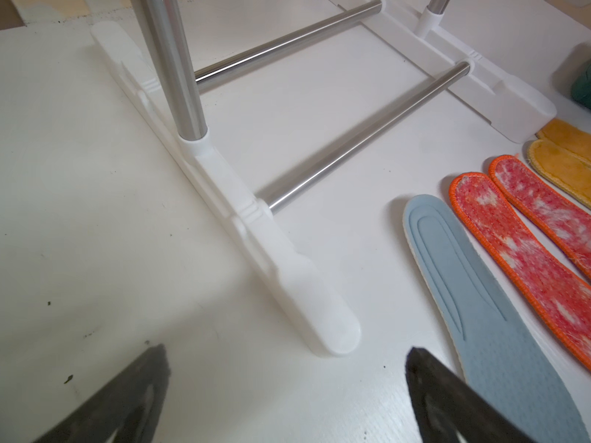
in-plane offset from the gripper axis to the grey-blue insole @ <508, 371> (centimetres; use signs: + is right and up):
18.3, -10.9
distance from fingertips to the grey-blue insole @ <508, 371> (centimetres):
22.4
